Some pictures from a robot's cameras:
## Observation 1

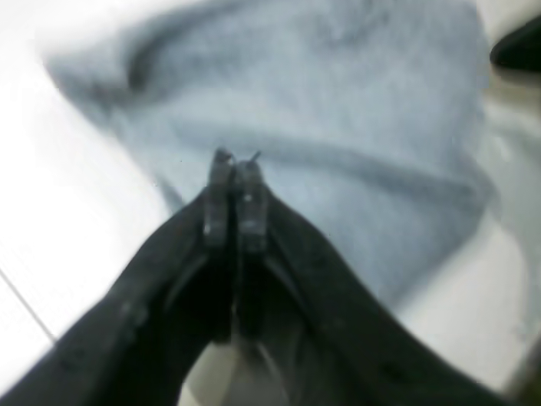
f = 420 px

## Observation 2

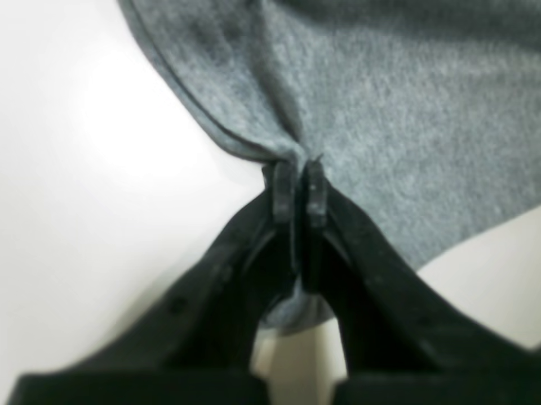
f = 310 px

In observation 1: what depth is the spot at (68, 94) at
It's 21.4 cm away.
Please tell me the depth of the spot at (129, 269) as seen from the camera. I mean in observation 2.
Roughly 12.1 cm.
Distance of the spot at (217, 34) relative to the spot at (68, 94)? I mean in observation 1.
They're about 9.3 cm apart.
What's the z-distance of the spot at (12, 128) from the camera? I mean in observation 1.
I'd say 20.1 cm.
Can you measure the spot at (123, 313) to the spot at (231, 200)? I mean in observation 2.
It's about 5.9 cm.
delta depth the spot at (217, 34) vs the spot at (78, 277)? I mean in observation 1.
Estimated 5.6 cm.
